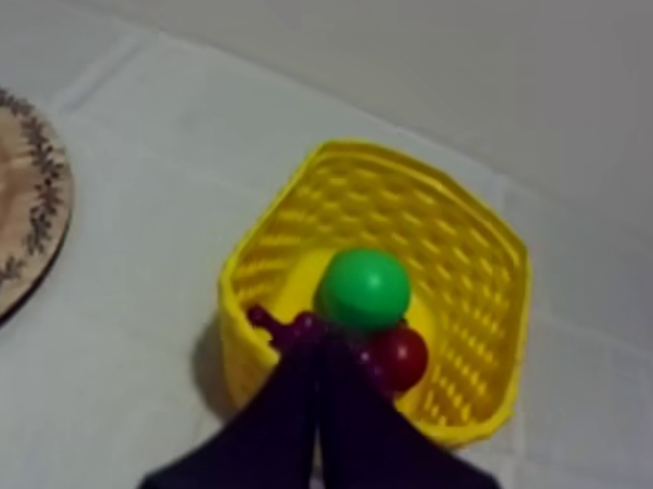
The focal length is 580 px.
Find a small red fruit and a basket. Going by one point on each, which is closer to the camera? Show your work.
Small red fruit: pixel (400, 353), depth ≈ 38.5 cm
Basket: pixel (365, 198), depth ≈ 44.2 cm
Depths: 38.5 < 44.2
Closer to the camera: small red fruit
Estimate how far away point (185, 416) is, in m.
0.336
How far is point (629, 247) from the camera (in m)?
0.676
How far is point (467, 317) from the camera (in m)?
0.431
